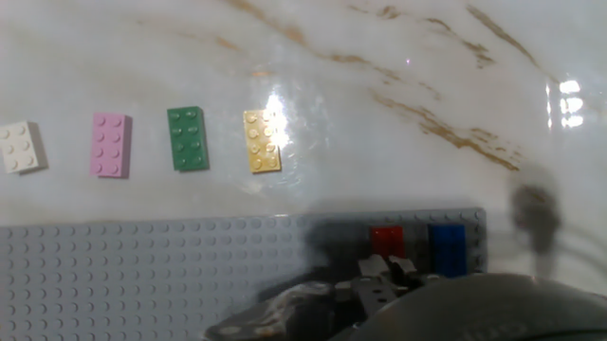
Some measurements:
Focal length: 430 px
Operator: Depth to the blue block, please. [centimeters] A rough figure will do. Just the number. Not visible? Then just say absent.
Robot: 22
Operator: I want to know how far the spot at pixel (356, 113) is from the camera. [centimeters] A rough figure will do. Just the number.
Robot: 23
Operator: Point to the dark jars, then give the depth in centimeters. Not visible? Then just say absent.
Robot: absent
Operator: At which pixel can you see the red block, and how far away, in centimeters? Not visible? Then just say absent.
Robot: (387, 241), 22 cm
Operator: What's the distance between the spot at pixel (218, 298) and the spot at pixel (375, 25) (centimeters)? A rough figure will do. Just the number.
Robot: 17
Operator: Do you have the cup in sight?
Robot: no
